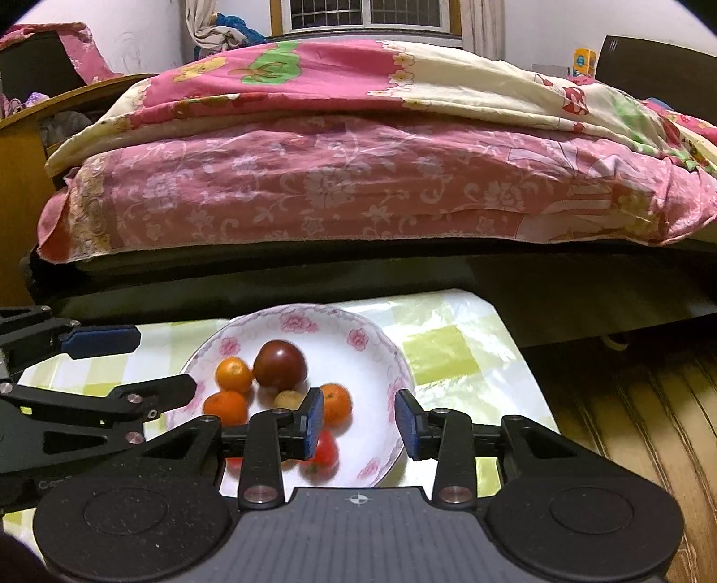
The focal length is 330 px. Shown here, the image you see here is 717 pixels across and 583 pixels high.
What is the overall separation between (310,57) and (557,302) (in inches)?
16.01

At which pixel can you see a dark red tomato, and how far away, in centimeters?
[281, 362], 23.2 centimeters

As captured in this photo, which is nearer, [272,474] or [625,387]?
[272,474]

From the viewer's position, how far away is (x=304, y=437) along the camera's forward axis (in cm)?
10.0

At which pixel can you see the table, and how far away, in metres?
[439, 354], 0.276 metres

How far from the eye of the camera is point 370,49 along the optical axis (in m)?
0.28

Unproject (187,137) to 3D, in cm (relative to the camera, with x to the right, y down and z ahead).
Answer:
(-17.2, -17.6, 26.1)

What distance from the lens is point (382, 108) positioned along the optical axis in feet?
0.84

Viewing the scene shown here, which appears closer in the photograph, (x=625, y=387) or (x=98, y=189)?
(x=98, y=189)

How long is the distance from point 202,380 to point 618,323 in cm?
53.9

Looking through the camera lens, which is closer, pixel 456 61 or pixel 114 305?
pixel 456 61

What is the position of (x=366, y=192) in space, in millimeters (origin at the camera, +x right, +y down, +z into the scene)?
(4, -106, 273)

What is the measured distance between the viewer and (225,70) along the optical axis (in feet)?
0.96

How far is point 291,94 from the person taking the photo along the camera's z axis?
24.5 cm

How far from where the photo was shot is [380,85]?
28.4 cm

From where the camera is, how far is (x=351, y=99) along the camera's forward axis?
0.820ft

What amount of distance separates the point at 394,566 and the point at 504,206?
310mm

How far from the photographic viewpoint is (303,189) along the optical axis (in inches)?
10.48

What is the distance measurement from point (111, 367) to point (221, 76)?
350mm
